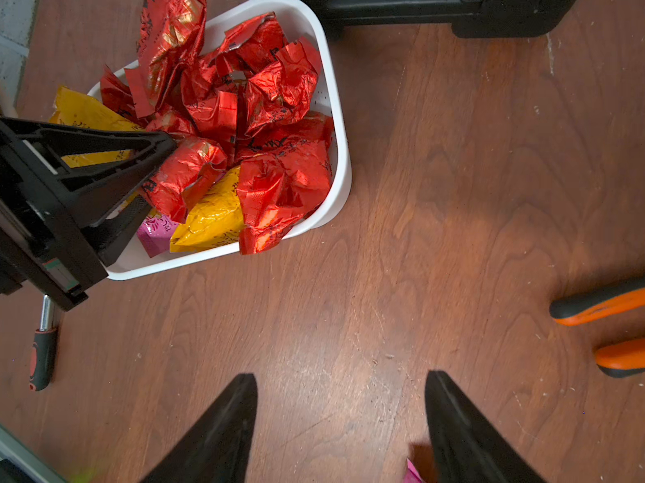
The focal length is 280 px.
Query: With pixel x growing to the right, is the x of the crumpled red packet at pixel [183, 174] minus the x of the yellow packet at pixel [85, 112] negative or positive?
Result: positive
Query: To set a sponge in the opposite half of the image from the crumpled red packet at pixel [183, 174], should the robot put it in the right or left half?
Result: right
